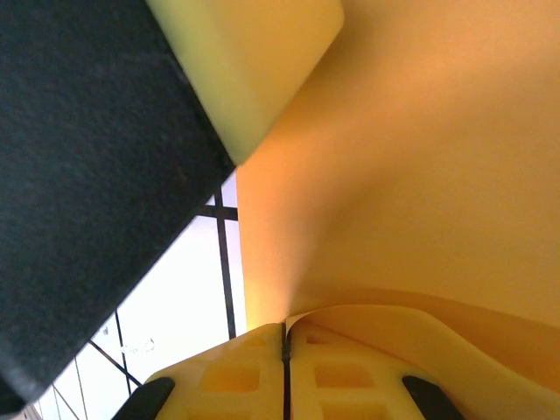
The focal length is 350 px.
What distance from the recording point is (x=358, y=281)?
7.8 centimetres

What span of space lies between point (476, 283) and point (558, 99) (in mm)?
32

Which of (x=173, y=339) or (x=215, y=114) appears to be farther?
(x=173, y=339)

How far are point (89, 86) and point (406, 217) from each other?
0.057 meters

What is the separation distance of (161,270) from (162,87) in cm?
11.9

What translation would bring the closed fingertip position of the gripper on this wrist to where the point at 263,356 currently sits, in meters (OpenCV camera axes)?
(-0.005, -0.005, -0.022)

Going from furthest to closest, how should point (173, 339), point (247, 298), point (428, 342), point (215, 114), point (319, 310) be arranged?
point (173, 339) > point (247, 298) > point (319, 310) > point (428, 342) > point (215, 114)

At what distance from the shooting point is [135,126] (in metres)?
0.034

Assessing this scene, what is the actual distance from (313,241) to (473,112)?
0.044 meters

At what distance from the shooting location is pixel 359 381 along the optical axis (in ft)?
0.225

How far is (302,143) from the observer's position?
0.267ft

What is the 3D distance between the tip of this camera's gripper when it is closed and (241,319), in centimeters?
2.3

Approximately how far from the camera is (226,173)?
1.57 inches

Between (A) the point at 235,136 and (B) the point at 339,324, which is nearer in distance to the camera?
(A) the point at 235,136

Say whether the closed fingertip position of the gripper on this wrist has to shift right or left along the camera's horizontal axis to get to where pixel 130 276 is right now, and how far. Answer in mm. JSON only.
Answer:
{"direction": "left", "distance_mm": 18}

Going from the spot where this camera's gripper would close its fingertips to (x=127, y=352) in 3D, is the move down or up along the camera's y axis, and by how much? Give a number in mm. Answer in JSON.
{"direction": "down", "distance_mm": 41}

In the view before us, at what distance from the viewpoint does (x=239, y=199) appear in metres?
0.100

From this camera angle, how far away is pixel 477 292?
6.1cm

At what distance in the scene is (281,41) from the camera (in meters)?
0.041

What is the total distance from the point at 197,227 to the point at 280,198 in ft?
0.135

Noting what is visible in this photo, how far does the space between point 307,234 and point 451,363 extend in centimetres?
4.1

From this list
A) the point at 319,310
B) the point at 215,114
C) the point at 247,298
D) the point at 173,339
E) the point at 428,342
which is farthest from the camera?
the point at 173,339

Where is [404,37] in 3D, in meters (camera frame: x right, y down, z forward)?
(0.022, -0.032, 0.062)

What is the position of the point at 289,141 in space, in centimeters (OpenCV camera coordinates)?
(0.2, -1.8, 8.4)

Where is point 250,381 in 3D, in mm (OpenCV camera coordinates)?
(-6, 34, 70)

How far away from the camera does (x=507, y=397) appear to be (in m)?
0.054

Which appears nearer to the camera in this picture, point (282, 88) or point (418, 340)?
point (282, 88)
